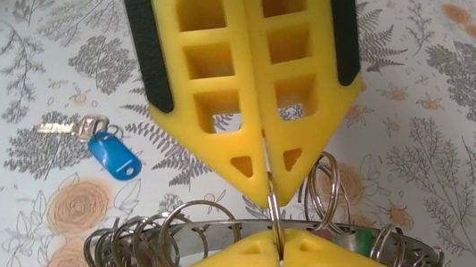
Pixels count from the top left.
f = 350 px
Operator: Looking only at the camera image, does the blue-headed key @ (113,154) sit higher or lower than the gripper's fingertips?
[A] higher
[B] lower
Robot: [A] higher
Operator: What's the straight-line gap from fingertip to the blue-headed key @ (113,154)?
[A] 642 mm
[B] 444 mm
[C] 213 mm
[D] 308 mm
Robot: [C] 213 mm
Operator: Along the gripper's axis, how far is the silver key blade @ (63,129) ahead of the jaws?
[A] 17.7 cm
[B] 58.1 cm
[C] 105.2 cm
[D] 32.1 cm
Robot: [A] 17.7 cm
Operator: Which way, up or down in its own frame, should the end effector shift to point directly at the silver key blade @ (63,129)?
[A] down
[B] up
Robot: [A] down
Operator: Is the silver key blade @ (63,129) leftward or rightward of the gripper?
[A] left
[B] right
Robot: [A] left
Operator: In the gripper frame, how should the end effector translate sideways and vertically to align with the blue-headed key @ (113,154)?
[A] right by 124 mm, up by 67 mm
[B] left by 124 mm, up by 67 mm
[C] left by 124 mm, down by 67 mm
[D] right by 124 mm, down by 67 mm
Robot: [C] left by 124 mm, down by 67 mm
